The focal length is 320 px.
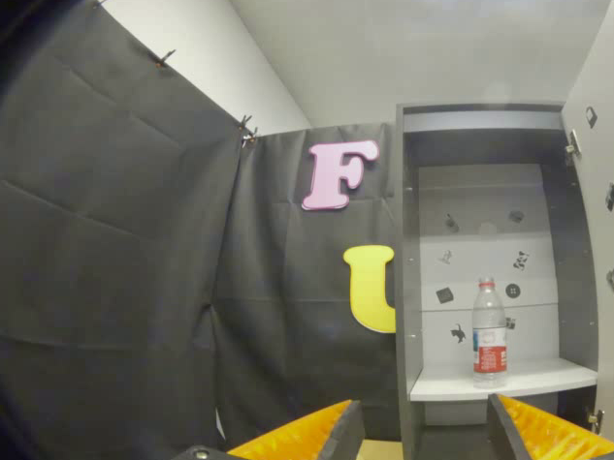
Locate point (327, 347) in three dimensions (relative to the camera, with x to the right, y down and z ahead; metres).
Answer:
(0.044, 0.424, 0.941)

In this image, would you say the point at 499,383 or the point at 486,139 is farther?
the point at 486,139

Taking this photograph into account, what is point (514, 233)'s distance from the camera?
0.686m

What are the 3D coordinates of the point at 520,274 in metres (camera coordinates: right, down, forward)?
(0.537, 0.131, 0.647)

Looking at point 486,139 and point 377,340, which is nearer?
point 486,139

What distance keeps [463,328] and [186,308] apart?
0.898 m

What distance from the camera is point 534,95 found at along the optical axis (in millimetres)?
1864

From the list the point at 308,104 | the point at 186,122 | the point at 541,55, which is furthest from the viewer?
the point at 308,104

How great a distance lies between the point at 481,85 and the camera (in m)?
1.993

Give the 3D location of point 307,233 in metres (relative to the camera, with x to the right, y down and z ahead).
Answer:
(-0.001, 0.016, 1.122)

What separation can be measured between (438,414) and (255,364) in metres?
0.652

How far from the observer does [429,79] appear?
2115mm

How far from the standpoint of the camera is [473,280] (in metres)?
0.703

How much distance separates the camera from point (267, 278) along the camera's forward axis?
1097 mm

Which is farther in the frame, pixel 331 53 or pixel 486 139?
pixel 331 53

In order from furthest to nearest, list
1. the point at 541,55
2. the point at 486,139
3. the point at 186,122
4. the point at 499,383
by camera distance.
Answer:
the point at 541,55 > the point at 186,122 > the point at 486,139 > the point at 499,383

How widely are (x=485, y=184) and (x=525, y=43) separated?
69.51 inches

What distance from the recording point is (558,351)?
1.754ft

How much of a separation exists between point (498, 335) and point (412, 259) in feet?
0.836

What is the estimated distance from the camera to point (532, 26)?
4.100ft

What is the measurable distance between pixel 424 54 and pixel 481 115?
5.987 feet

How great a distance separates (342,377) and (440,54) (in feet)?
7.756

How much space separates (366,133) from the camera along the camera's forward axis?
1246 millimetres
